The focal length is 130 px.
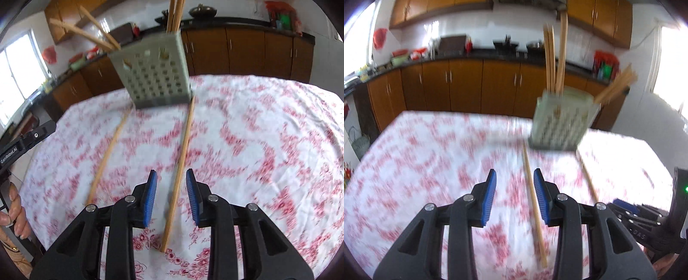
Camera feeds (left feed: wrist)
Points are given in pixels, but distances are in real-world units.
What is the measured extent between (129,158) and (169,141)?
68 millimetres

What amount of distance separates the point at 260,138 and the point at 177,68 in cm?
17.7

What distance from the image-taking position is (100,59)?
1.250 m

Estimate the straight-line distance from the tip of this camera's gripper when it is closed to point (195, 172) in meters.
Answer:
0.043

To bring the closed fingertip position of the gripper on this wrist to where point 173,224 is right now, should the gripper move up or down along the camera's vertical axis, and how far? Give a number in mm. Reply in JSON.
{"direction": "down", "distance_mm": 56}

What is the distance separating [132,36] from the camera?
4.563 ft

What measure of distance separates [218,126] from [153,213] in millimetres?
158

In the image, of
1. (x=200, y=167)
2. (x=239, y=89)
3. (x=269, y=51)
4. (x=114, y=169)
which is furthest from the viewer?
(x=269, y=51)

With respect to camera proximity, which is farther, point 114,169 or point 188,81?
point 188,81

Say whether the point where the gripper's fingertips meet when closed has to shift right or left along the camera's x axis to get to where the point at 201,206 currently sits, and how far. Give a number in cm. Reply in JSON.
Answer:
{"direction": "right", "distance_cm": 1.7}

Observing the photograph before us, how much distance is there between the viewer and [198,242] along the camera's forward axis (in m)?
0.105

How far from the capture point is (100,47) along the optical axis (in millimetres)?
165

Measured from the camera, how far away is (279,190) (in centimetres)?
11.1

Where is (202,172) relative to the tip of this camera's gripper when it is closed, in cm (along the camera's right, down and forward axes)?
(3.7, 0.4, 2.9)

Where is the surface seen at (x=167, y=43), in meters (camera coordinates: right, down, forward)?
(-0.007, -0.150, 0.169)

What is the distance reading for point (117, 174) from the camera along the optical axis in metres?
0.185

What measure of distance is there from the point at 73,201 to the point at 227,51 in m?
1.475

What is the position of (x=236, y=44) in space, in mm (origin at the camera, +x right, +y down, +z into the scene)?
(624, -919, 921)

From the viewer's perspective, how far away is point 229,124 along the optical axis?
19.9 cm

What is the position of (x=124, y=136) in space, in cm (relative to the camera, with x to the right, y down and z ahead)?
(-9.1, -0.7, 24.1)

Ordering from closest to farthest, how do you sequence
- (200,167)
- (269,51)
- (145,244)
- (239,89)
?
1. (145,244)
2. (200,167)
3. (239,89)
4. (269,51)

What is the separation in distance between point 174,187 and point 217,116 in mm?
139

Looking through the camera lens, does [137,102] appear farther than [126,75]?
Yes

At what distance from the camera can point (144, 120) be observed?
257 mm

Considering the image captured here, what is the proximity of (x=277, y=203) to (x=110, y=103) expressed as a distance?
438mm

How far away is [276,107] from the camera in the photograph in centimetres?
19.9
